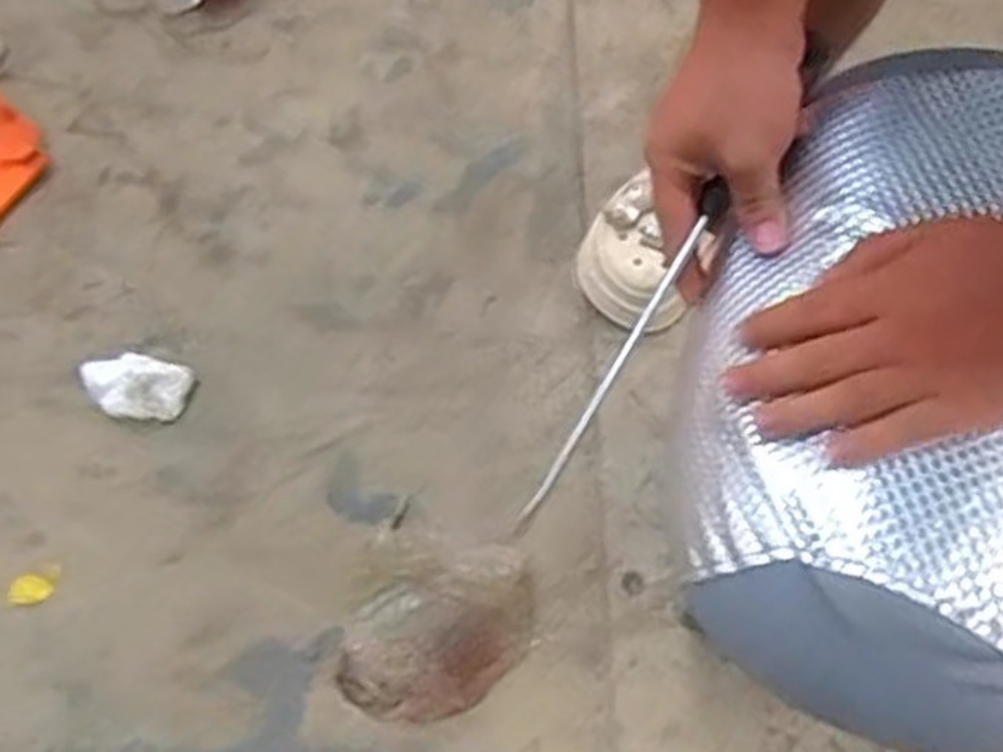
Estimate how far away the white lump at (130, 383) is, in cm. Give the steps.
Edges: (78, 375), (195, 386)
Actual span ≈ 10.2 cm
Apparent span = √((195 − 78)² + (386 − 375)²) = 118 px
Focal length ≈ 1000 px
Distance = focal length × actual span / apparent span = 1000 × 10.2 / 118 = 86.4 cm
